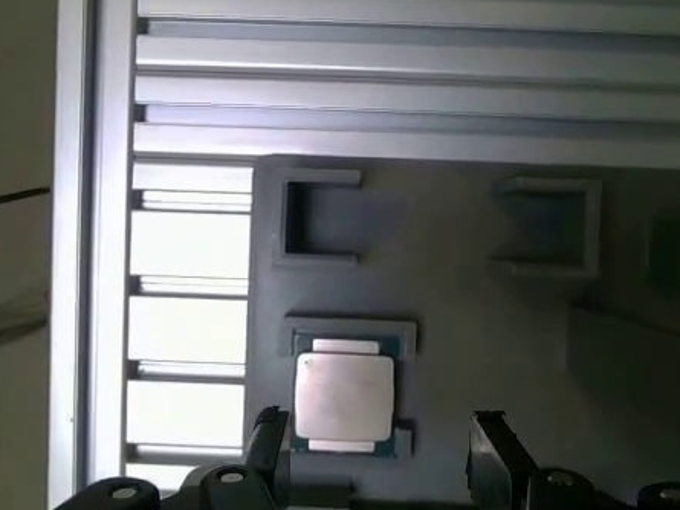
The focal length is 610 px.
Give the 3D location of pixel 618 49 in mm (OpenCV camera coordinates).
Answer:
(127, -94, 273)

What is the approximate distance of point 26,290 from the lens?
1.111 m

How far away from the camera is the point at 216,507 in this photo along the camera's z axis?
0.101 m

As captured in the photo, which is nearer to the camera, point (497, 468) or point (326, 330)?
point (497, 468)

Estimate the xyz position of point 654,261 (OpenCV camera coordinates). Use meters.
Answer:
(0.139, 0.003, 0.267)

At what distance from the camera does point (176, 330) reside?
28.1 cm

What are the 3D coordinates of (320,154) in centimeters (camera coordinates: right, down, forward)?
(-0.9, -4.5, 27.4)

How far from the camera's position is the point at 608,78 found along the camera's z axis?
27.4cm

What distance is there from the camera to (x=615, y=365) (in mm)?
224

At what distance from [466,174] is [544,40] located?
7.2 centimetres

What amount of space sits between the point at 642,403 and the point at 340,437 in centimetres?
12.1

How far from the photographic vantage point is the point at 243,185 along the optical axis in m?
0.277

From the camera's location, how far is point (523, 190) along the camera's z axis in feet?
0.770

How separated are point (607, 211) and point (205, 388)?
20.1 centimetres

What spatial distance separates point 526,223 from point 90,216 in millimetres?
201

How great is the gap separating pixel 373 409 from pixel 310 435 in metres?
0.029

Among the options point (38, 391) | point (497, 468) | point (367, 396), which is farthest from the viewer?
point (38, 391)

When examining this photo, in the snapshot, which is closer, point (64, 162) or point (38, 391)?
point (64, 162)

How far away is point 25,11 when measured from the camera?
1086 millimetres

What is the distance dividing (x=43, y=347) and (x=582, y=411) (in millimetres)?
1077

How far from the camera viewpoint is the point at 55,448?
28.2 cm

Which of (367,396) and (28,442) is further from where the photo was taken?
(28,442)

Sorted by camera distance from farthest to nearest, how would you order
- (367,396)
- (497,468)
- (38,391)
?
(38,391)
(367,396)
(497,468)
